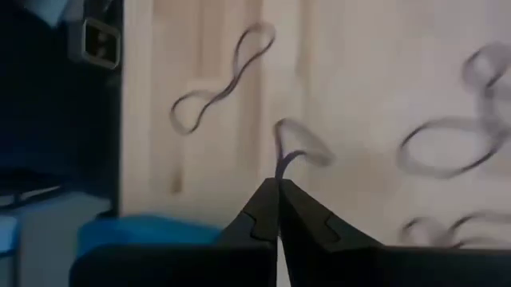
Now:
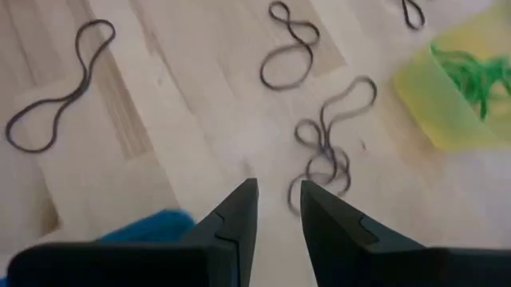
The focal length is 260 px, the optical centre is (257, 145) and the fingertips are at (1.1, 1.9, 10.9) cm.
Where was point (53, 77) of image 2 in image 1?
[211, 74]
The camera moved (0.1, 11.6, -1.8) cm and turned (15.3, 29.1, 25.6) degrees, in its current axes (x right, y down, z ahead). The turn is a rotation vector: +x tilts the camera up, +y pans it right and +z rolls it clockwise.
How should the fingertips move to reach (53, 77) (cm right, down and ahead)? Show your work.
Same point in image 1: (211, 74)
Lens distortion: small
Corrected for the turn = (211, 74) rotated by (-15.3, -29.1, -25.6) degrees = (34, 203)
Parallax in y = 203 - 77 = 126 px
Pixels from centre = 203 - 145 = 58 px
Depth = (focal length · move down - pixels from centre · move ahead) / parallax = (260 · 11.6 - 58 · (-1.8)) / 126 = (3016 - (-104.4)) / 126 = 3120.4 / 126 = 24.8 cm
Right of the camera ≈ -19.7 cm
Down from the camera ≈ -6.6 cm
Offset = (right, down, depth) - fingertips = (-19.7, -6.6, 24.8) - (1.1, 1.9, 10.9) = (-20.8, -8.5, 13.9) cm
Between the fingers? no
